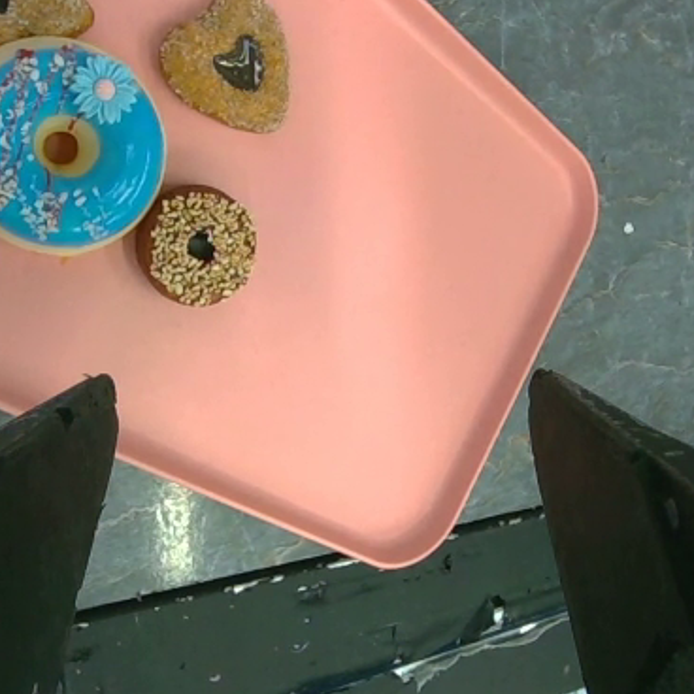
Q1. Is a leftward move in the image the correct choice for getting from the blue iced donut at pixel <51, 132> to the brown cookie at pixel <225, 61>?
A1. No.

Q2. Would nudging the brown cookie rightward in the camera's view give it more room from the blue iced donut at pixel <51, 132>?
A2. Yes.

